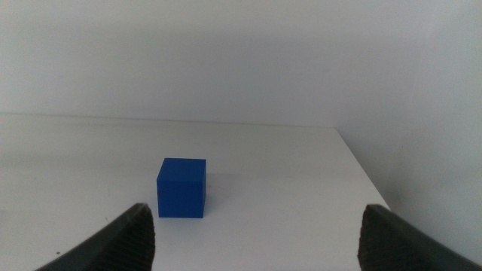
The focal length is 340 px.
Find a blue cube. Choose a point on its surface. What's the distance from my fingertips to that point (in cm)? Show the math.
Where the fingertips would meet: pixel (256, 229), depth: about 11.9 cm
Blue cube: pixel (181, 178), depth: about 37.6 cm
Forward = object depth - fingertip depth = 37.6 - 11.9 = 25.7 cm
Right of the fingertips: about -6.7 cm
Down from the fingertips: about 1.3 cm
Total distance = sqrt(forward^2 + right^2 + down^2) = sqrt(25.7^2 + (-6.7)^2 + 1.3^2) = 26.6 cm
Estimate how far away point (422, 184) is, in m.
0.591
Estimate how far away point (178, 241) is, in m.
0.357
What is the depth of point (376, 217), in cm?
10.5
